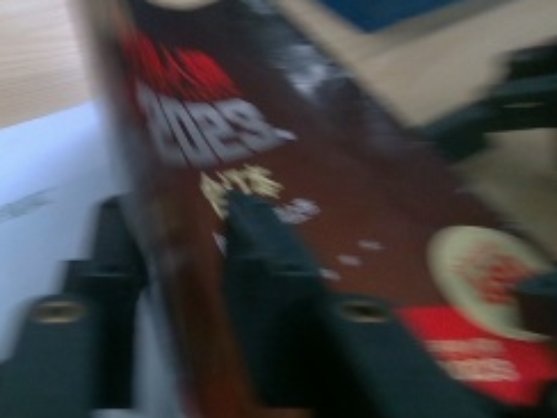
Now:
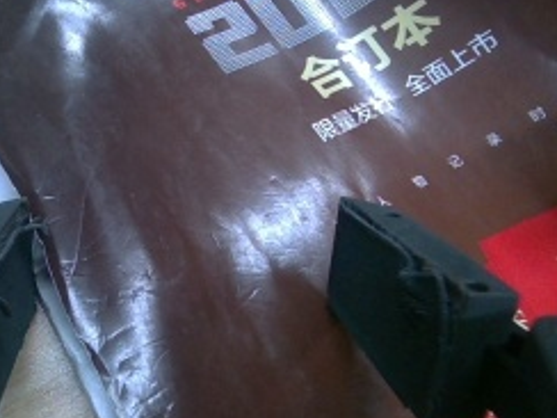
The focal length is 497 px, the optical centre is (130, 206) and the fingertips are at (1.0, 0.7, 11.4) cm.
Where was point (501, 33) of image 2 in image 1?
[321, 206]
